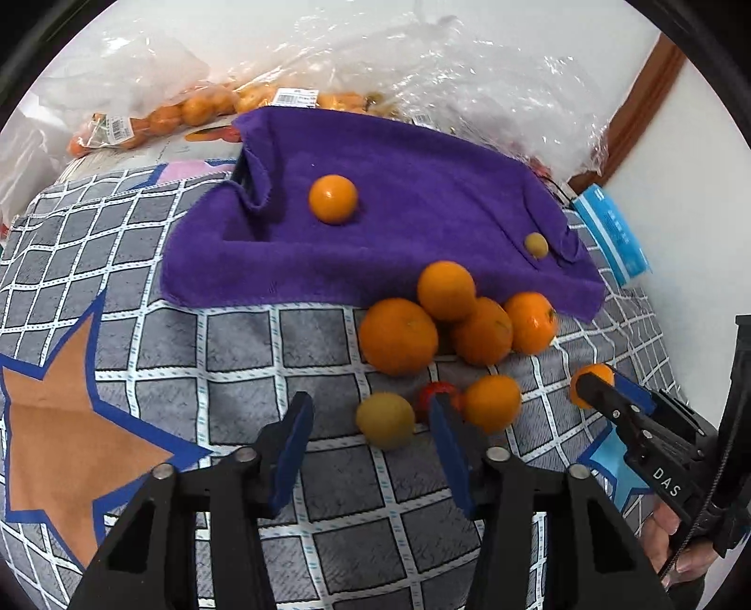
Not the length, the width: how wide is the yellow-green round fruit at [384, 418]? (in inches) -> Around 1 in
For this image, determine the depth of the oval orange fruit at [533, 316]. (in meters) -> Around 0.16 m
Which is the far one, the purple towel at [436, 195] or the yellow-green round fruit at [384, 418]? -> The purple towel
